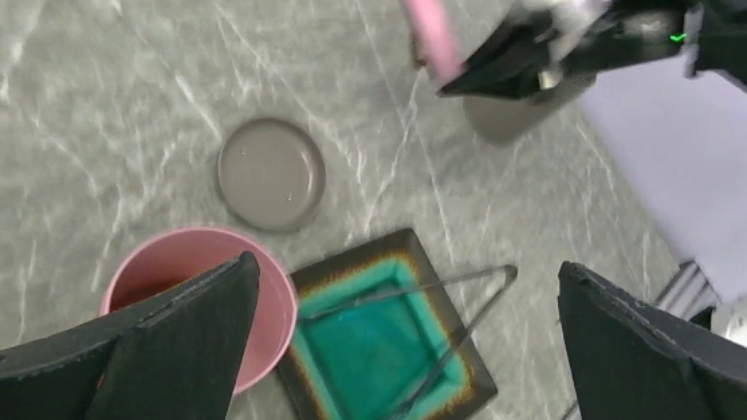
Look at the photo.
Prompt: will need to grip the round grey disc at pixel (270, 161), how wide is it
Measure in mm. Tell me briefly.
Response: Edge to edge, the round grey disc at pixel (270, 161) spans 104mm.

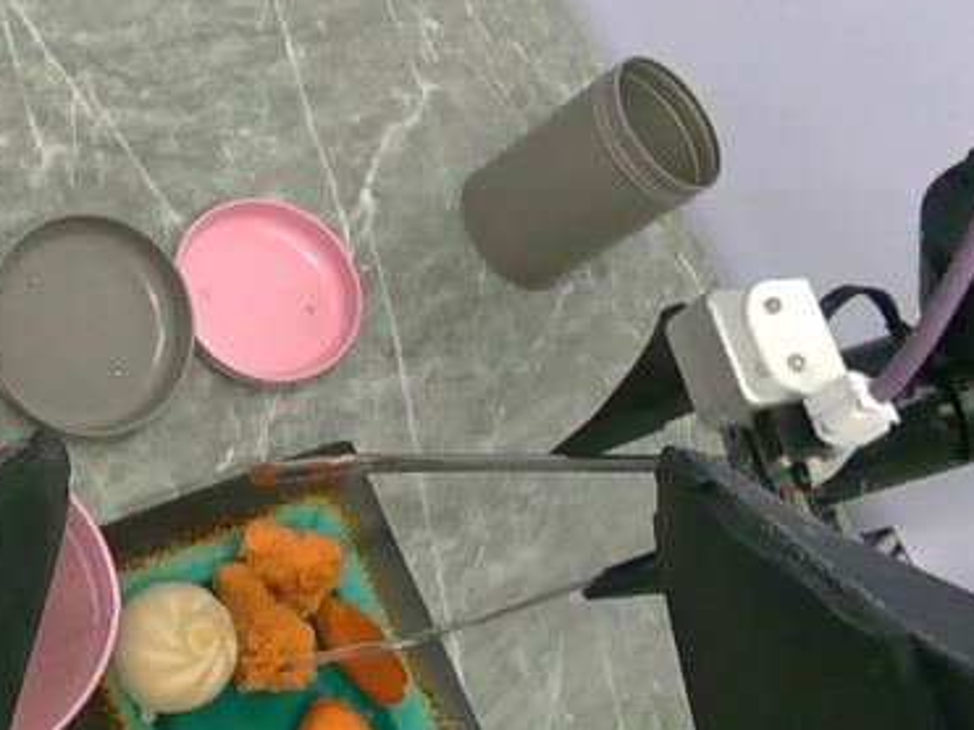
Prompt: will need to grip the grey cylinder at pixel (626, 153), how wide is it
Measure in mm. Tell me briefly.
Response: Edge to edge, the grey cylinder at pixel (626, 153) spans 96mm.

